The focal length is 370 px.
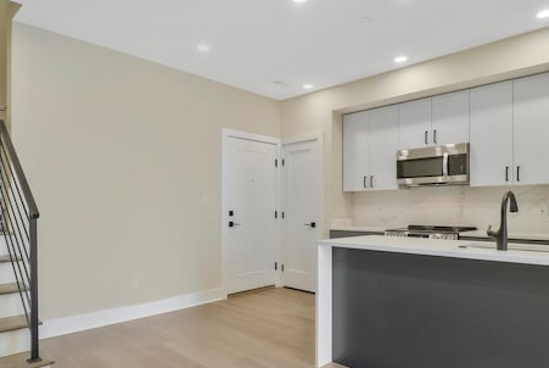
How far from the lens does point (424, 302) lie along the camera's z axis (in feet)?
7.79

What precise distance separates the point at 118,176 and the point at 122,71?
3.61 ft

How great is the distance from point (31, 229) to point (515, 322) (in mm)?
2927

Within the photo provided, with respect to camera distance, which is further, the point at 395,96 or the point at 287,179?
the point at 287,179

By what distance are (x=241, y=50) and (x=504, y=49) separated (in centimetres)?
253

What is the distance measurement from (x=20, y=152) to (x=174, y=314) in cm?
221

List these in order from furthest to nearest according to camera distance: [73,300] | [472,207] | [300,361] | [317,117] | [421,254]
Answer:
[317,117] → [472,207] → [73,300] → [300,361] → [421,254]

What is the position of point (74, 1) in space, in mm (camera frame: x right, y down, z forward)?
(-1571, -1421, 2929)

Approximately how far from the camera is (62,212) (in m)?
3.36

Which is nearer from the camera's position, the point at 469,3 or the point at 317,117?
the point at 469,3

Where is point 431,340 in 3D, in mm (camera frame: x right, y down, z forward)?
(989, 993, 2328)

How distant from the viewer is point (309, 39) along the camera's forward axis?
12.0 ft

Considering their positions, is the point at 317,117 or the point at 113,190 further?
the point at 317,117

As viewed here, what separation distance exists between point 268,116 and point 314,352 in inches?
139

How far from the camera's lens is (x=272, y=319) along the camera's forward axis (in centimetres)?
385

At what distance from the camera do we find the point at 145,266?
3938mm

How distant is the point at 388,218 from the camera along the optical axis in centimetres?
499

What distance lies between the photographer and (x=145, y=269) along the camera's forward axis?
3.93 m

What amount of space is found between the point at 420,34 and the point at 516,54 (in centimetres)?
92

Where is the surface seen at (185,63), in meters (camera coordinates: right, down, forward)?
(-1.01, -1.34, 4.22)

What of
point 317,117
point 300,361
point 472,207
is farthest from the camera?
point 317,117

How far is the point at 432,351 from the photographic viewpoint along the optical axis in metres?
2.31

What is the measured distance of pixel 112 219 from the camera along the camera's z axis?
371 cm
